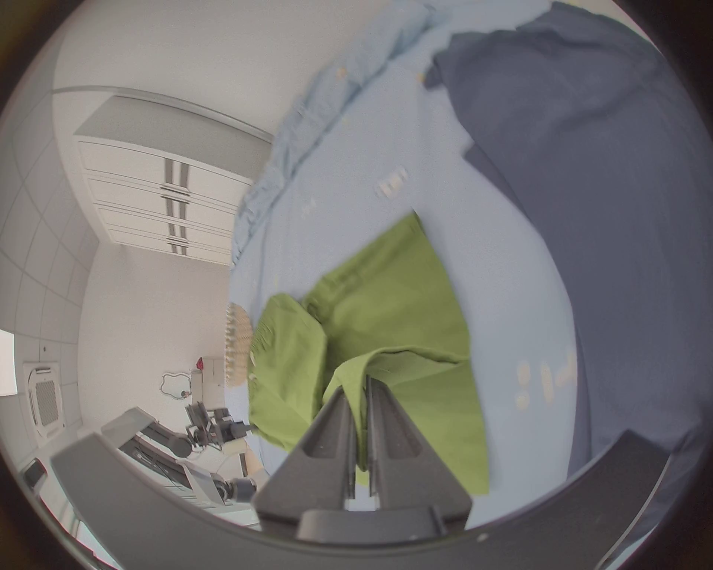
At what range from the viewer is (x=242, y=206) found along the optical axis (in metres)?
0.874

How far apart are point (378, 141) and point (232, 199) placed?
1.467m

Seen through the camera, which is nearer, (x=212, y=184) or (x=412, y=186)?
(x=412, y=186)

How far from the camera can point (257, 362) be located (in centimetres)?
34.7

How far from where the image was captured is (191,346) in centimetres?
233.5

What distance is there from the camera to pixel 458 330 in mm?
138

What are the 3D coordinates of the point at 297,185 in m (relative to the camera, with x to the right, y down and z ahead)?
(-0.162, -0.277, 0.485)

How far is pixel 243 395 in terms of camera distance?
61.5 centimetres

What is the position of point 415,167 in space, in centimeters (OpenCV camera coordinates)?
(7.0, -13.8, 19.9)

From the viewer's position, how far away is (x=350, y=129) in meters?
0.328

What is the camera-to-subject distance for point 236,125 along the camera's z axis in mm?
1073

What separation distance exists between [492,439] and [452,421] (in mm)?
36

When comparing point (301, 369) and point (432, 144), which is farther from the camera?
point (301, 369)

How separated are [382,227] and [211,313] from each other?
3.159 meters

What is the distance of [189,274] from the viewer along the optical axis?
2076 millimetres

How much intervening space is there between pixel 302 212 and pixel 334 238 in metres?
0.172

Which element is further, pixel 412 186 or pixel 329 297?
pixel 329 297

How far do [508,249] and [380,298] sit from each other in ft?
0.421

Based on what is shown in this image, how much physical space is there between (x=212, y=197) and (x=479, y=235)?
5.572 ft

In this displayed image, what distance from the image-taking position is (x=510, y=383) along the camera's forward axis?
4.20 inches

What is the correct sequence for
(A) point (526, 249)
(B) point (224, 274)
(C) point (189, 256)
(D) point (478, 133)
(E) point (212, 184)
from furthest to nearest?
(B) point (224, 274)
(C) point (189, 256)
(E) point (212, 184)
(D) point (478, 133)
(A) point (526, 249)

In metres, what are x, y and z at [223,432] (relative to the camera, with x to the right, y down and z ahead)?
(-0.330, 0.367, 0.346)

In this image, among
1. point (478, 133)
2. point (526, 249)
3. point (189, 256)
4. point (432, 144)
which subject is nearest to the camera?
point (526, 249)
